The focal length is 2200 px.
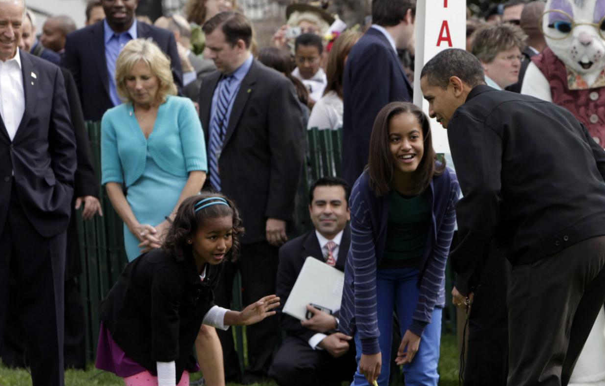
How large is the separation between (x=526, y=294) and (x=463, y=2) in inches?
141

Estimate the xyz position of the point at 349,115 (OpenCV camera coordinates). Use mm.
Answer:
(314, -522, 14805)

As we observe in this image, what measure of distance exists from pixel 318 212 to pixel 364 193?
12.4 feet

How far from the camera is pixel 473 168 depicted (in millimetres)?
9396

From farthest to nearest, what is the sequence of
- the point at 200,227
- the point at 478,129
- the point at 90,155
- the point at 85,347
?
the point at 85,347, the point at 90,155, the point at 200,227, the point at 478,129

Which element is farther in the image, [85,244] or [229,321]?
[85,244]

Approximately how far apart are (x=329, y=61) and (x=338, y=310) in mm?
3460

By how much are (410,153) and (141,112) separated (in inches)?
157

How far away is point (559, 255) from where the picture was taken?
9.56 m

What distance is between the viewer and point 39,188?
12201mm

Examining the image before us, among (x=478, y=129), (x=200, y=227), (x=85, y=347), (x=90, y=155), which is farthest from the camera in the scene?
(x=85, y=347)

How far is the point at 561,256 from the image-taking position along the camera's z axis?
9.55 m

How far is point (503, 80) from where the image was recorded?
49.1 ft

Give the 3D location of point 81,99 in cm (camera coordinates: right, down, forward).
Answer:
(-178, -75, 1781)

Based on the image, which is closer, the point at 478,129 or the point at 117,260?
the point at 478,129

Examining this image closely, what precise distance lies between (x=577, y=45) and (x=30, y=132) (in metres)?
3.66

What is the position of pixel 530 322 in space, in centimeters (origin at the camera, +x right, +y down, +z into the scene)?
(101, 57, 976)

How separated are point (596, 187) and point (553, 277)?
46 centimetres

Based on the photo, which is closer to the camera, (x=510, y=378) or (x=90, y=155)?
(x=510, y=378)

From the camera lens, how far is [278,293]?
14866 millimetres

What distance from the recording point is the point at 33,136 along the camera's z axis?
12.2 m

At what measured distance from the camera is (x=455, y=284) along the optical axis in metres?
10.2

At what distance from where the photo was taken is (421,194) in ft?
36.6
